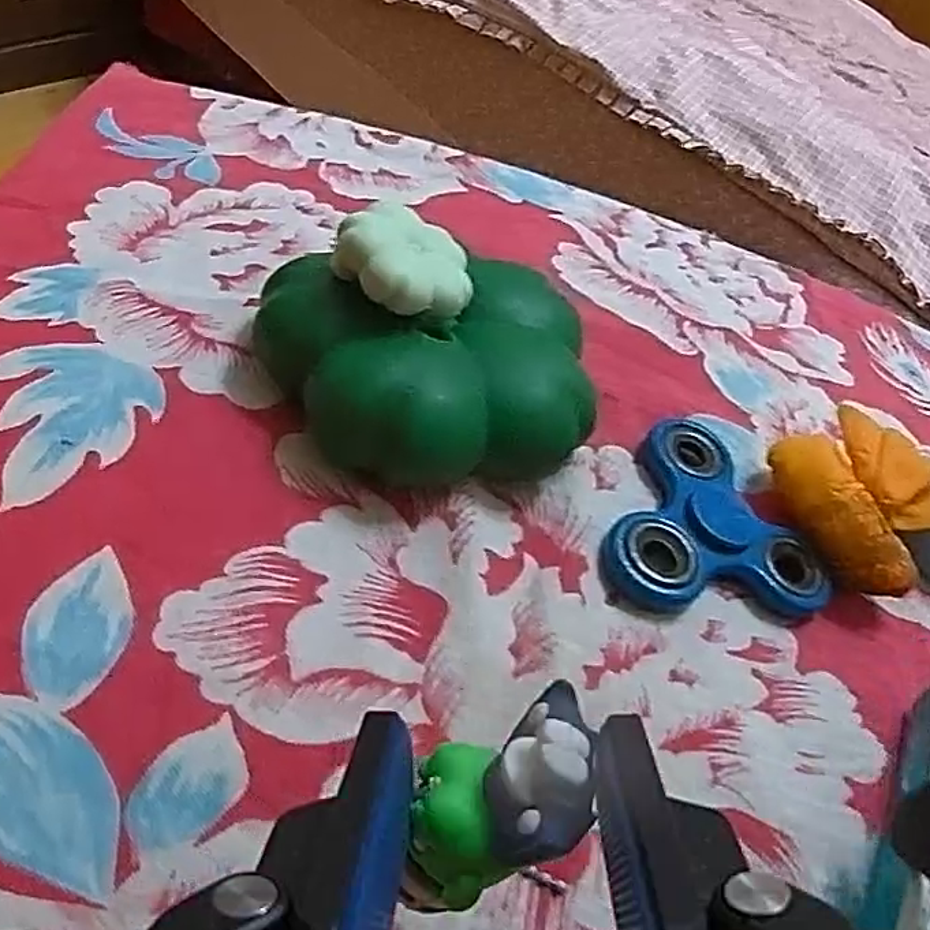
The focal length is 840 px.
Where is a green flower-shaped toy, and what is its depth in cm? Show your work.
Pixel: (428, 399)
Opposite edges: (343, 230), (517, 479)
Span in pixels = √((517 − 343)² + (479 − 230)²) = 304 px
Actual span ≈ 7.7 cm
Depth = focal length × actual span ÷ span in pixels = 840 × 7.7 ÷ 304 = 21.3 cm
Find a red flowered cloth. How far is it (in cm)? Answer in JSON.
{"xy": [56, 608], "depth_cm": 15.9}
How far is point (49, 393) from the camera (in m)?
0.190
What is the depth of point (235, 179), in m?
0.272
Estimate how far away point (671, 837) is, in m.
0.088
